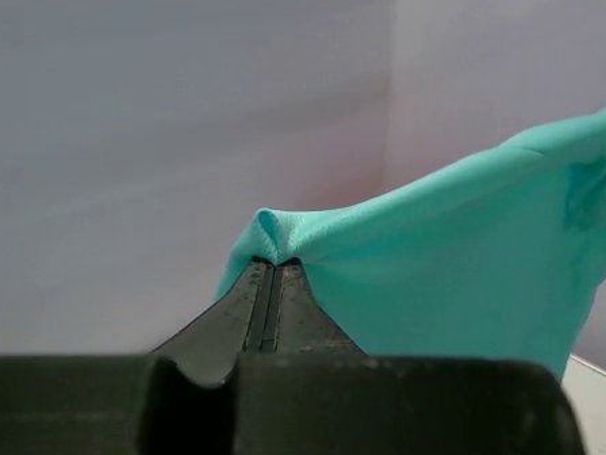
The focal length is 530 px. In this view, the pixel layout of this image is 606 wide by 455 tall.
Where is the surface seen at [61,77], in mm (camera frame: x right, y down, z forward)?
(-300, -185, 645)

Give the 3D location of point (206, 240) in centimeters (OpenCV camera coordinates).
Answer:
(-16.2, 2.1, 89.1)

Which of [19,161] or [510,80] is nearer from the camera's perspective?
[19,161]

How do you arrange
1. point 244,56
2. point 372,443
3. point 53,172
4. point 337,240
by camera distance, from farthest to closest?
point 244,56, point 53,172, point 337,240, point 372,443

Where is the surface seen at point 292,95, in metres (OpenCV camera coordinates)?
(-0.017, -0.226, 0.903)

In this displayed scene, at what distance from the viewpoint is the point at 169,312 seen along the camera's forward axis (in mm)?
895

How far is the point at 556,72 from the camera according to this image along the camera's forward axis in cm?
81.6

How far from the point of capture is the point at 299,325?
0.094 meters

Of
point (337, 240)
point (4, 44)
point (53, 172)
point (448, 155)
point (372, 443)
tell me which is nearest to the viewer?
point (372, 443)

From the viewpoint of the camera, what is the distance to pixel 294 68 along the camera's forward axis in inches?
34.80

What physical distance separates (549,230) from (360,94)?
30.55 inches

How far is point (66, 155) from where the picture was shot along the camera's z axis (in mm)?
685

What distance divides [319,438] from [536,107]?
93.3 centimetres

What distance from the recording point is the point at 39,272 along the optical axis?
719 mm

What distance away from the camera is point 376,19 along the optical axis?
96.8cm

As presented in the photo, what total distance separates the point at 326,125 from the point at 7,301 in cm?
59.5

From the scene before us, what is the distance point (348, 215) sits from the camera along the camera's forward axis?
15.8 centimetres

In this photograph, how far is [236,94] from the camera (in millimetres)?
824

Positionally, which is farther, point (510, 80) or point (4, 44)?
point (510, 80)

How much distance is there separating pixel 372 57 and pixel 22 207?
662 millimetres

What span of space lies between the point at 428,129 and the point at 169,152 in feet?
1.693

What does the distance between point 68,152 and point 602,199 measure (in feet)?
2.030

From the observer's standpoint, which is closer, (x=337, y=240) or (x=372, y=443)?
(x=372, y=443)
